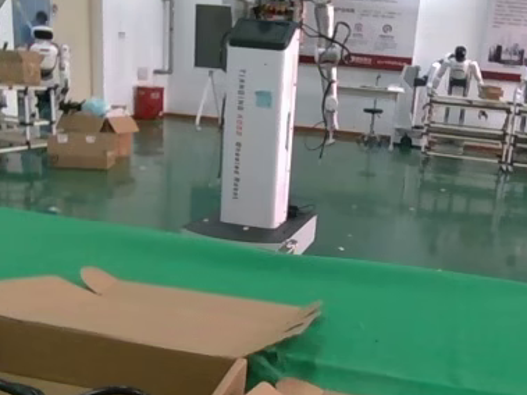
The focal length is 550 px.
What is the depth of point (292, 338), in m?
0.576
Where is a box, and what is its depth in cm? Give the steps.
Location: (10, 67)
Edges: (13, 85), (14, 50)
Apparent size = √((14 − 13)² + (85 − 50)²) = 35 px
Actual size ≈ 29.9 cm
Distance from the camera = focal length × actual size ÷ apparent size = 550 × 29.9 ÷ 35 = 469.9 cm
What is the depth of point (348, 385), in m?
0.507
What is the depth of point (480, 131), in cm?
589.2
